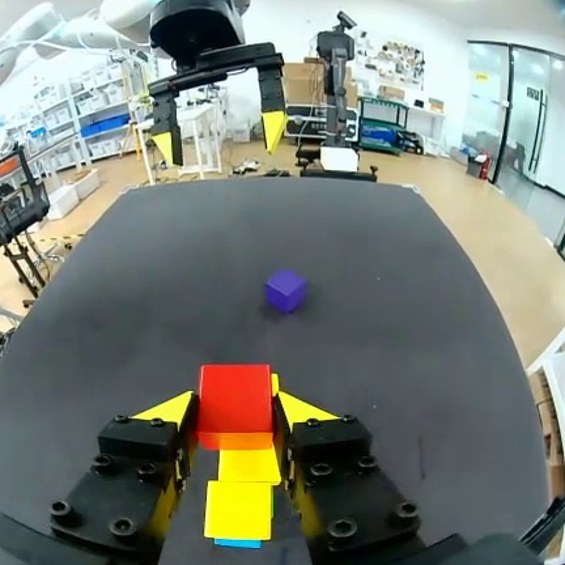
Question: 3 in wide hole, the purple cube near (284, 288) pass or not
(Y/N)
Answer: Y.

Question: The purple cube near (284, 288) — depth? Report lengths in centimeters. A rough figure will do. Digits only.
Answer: 28

